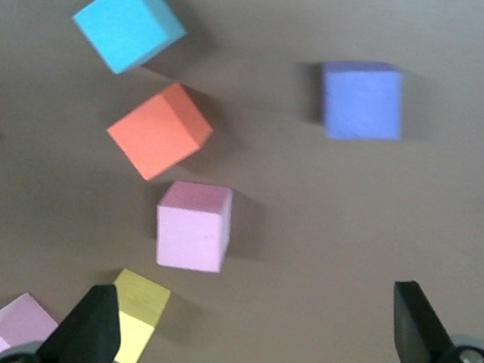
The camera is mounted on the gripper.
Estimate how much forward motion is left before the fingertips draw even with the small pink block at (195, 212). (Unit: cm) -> 26.3 centimetres
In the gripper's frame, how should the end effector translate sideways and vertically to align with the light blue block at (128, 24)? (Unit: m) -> left by 0.121 metres, then up by 0.111 metres
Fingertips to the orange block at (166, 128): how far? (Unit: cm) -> 27.1 centimetres
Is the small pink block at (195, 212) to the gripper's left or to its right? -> left
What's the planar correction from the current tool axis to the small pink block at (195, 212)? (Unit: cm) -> left by 7.2 centimetres, then down by 5.8 centimetres
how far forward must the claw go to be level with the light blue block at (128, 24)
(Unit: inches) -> 9.7 inches
